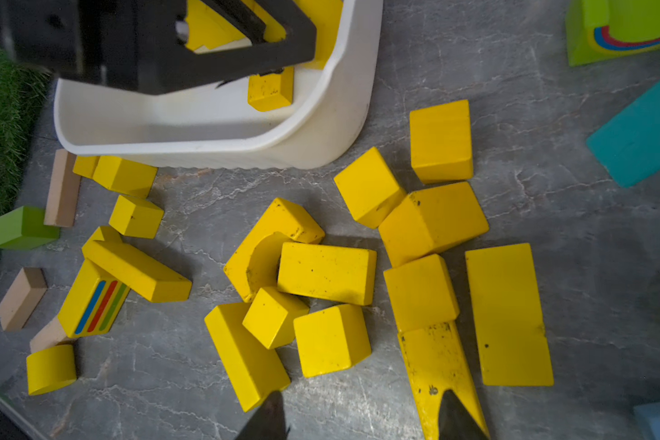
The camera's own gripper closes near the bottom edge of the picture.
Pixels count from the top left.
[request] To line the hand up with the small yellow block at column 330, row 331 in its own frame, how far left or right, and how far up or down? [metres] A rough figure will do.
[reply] Move the gripper 0.02m to the left and 0.03m down.
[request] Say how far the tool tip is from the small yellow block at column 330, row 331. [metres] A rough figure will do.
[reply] I estimate 0.07m.
